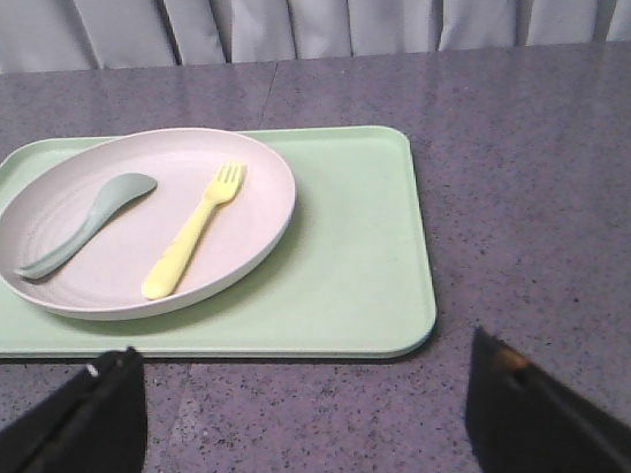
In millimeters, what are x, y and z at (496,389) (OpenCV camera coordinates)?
(31, 27, 101)

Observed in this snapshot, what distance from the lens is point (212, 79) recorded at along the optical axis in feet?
2.227

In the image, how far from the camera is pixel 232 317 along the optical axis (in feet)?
1.207

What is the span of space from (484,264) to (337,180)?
14.6cm

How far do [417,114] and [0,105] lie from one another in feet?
1.603

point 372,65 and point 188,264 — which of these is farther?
point 372,65

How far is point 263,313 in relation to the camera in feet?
1.207

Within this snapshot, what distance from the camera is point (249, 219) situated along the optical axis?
0.448m

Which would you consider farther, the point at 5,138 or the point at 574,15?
the point at 574,15

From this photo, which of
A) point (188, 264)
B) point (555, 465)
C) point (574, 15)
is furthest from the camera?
point (574, 15)

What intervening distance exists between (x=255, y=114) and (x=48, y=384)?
354mm

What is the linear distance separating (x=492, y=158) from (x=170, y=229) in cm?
27.8

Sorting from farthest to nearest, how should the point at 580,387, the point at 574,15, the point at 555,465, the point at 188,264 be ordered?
1. the point at 574,15
2. the point at 188,264
3. the point at 580,387
4. the point at 555,465

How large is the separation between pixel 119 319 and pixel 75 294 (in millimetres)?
64

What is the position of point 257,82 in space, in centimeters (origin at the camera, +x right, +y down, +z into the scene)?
(-6.8, -18.1, 66.2)

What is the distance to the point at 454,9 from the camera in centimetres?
65.1

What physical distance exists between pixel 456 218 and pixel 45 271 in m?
0.304

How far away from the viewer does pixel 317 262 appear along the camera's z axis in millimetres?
403

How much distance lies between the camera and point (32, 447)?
0.252 ft

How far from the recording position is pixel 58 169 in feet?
1.555

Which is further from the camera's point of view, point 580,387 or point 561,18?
point 561,18

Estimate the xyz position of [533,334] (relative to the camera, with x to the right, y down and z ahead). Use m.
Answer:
(0.129, 0.058, 0.345)

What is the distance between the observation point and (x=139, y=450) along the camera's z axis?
0.365ft
